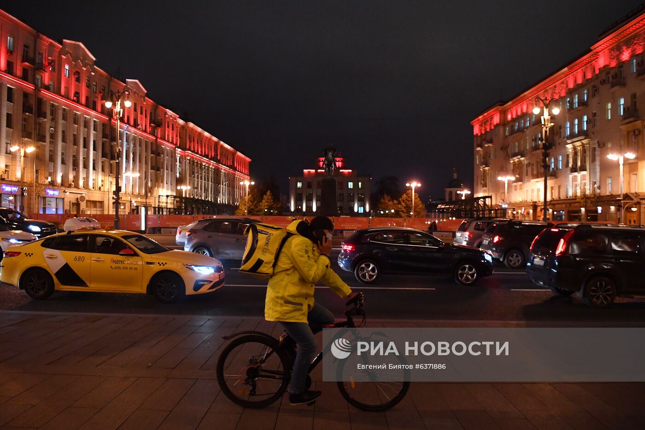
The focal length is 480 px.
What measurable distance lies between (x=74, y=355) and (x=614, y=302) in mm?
10555

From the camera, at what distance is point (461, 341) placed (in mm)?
6766

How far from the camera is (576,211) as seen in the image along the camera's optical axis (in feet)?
169

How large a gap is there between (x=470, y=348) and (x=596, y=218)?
161 feet

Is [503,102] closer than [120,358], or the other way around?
[120,358]

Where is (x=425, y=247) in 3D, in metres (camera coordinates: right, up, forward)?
(2.81, -0.88, 13.24)

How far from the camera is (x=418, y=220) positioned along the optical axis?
40.6 meters

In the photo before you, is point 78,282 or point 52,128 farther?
point 52,128

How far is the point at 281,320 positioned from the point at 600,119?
52.5 meters

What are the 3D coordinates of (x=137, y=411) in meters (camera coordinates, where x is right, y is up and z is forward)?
(-1.69, -1.79, 4.40)

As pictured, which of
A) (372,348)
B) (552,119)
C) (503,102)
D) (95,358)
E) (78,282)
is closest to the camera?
(372,348)

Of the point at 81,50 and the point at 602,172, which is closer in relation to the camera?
the point at 602,172

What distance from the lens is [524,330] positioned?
7.65m

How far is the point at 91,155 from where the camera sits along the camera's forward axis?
6119 cm

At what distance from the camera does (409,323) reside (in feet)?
26.0

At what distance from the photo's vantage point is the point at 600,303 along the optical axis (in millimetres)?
9945

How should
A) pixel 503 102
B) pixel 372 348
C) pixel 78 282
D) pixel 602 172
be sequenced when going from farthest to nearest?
pixel 503 102 → pixel 602 172 → pixel 78 282 → pixel 372 348

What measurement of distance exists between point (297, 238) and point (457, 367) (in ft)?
9.60

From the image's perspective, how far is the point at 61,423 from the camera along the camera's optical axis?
13.5 ft

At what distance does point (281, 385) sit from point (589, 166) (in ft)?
175

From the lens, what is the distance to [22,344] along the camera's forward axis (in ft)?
21.3

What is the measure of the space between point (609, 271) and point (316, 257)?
836 centimetres

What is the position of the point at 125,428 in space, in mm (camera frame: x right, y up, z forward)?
(-1658, -1792, 4062)
